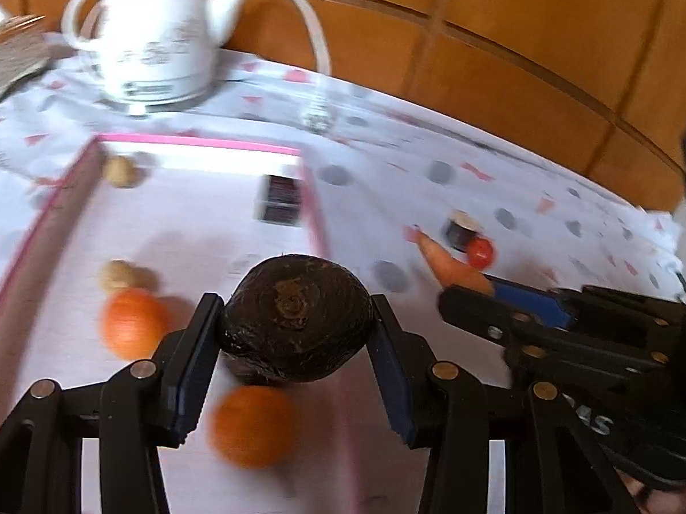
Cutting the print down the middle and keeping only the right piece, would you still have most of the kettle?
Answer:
no
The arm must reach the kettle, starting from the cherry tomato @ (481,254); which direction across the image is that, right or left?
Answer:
left
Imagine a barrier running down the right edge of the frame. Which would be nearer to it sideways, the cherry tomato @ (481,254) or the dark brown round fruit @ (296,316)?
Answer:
the cherry tomato
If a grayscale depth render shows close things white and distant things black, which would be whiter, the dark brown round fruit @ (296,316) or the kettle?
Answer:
the dark brown round fruit
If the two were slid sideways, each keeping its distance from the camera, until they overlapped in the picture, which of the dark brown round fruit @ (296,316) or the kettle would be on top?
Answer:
the dark brown round fruit
